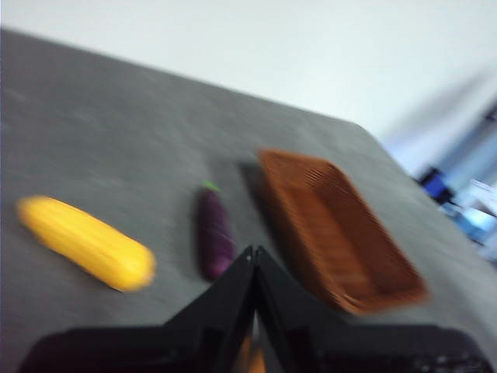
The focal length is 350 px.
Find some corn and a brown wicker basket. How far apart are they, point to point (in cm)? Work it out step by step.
Corn: at (106, 252), depth ≈ 31.7 cm
Brown wicker basket: at (349, 262), depth ≈ 55.2 cm
Gap in the image plane ≈ 28.8 cm
Depth gap = 55.2 - 31.7 = 23.5 cm
Distance = √(gap in the image plane² + depth gap²) = √(28.8² + 23.5²) = 37.2 cm
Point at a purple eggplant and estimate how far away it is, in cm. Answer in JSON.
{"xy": [214, 238], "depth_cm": 39.7}
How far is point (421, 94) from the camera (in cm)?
116.4
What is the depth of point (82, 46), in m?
0.613
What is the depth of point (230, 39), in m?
0.723
